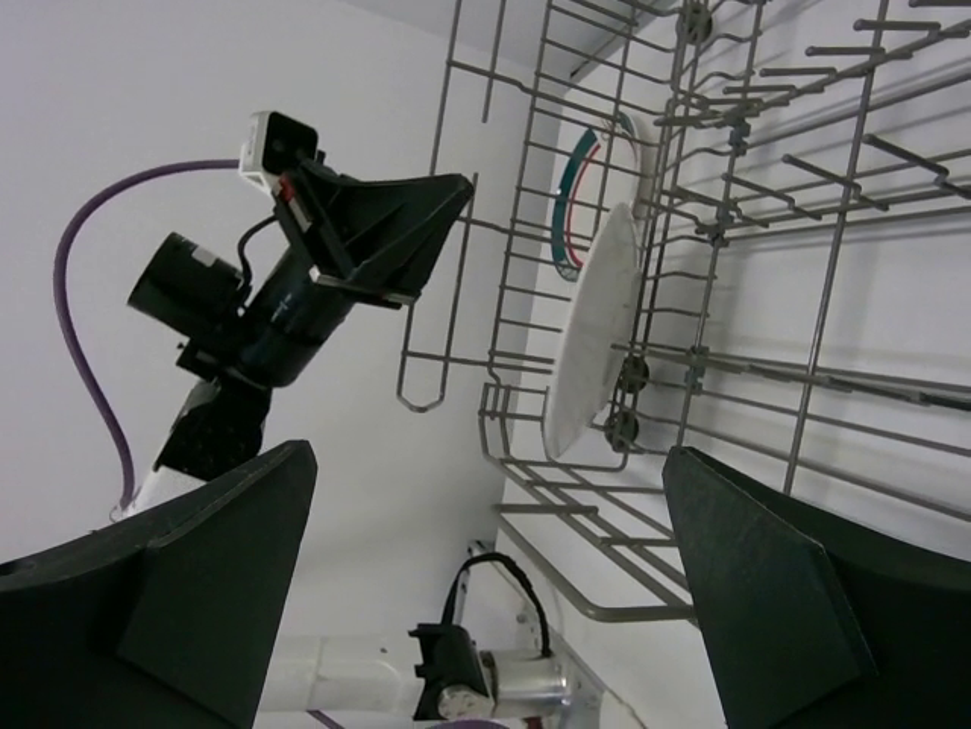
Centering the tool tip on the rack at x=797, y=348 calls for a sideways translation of 8.3 inches right.
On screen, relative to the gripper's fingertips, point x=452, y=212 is higher.
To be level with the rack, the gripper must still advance 7.7 inches.
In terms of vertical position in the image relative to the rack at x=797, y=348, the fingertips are further down.
